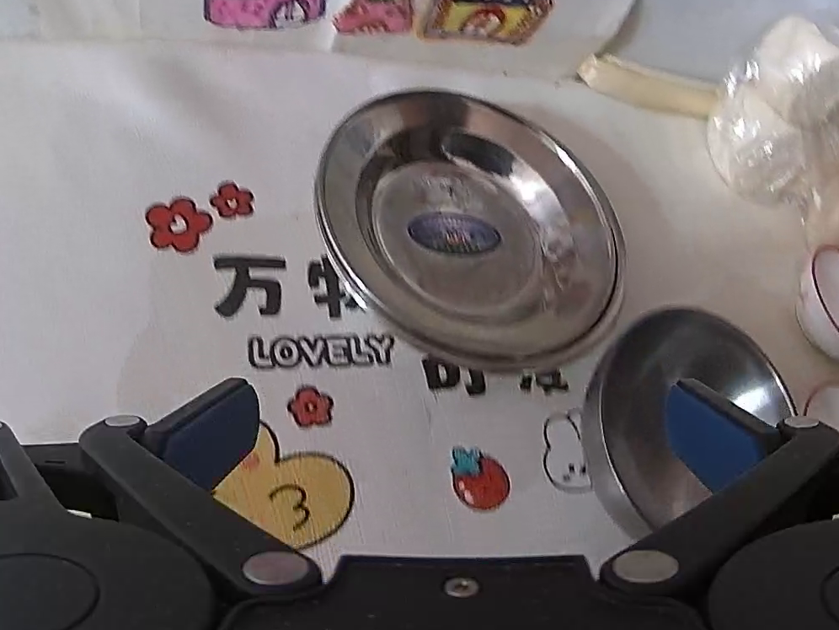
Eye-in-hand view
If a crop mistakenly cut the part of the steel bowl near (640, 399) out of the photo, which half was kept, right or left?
left
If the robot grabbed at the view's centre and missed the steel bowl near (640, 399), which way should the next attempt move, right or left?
right
